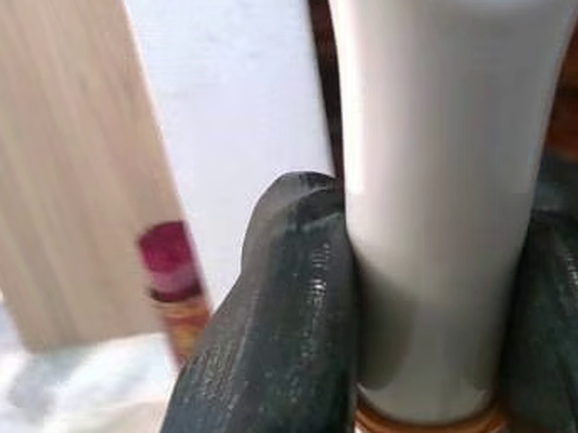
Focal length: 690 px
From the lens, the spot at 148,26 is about 541 millimetres away.
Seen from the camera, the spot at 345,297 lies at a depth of 70 millimetres.
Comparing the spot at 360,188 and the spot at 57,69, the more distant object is the spot at 57,69.
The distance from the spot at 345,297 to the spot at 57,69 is 1022 millimetres.
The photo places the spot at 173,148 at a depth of 601 millimetres.
